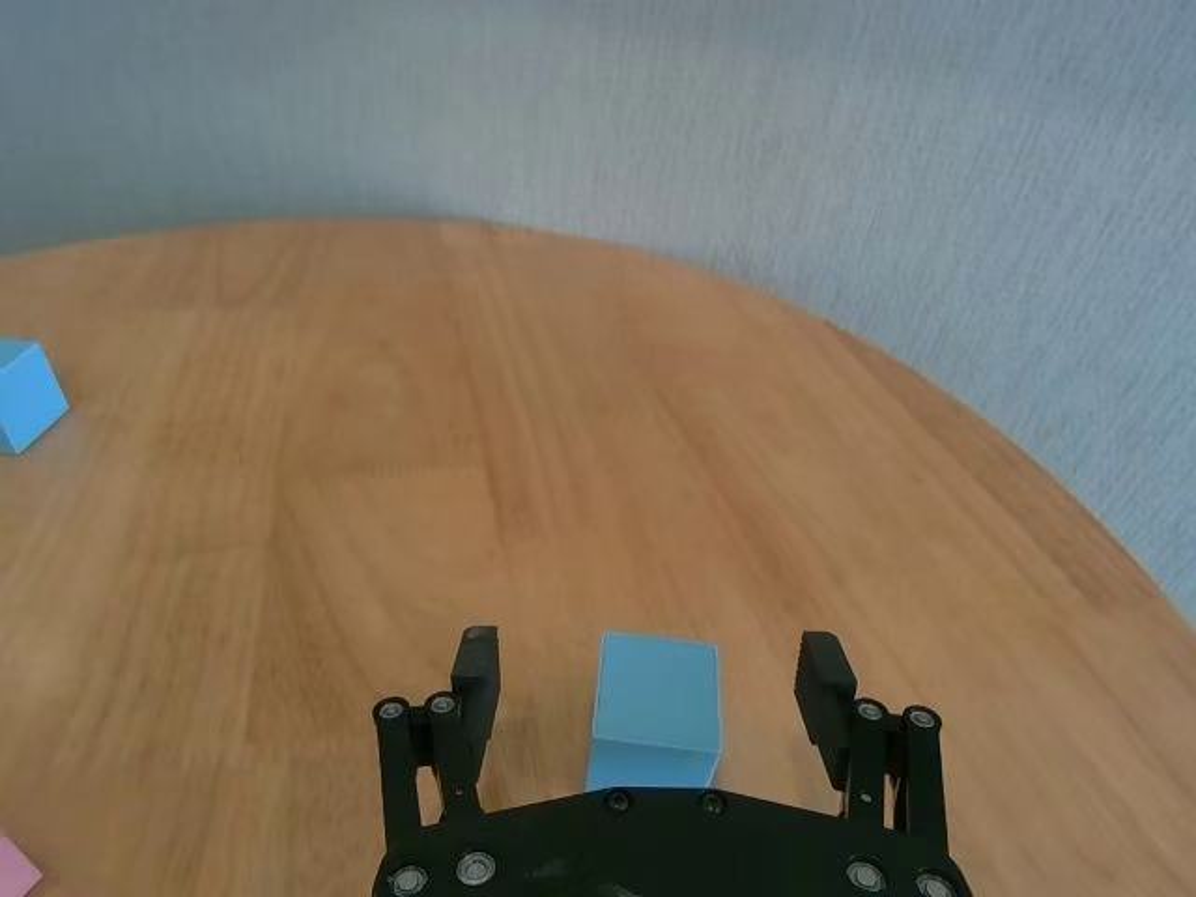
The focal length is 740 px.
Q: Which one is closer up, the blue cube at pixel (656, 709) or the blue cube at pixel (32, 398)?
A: The blue cube at pixel (656, 709).
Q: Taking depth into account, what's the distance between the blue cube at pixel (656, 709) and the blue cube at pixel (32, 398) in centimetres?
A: 25.5 centimeters.
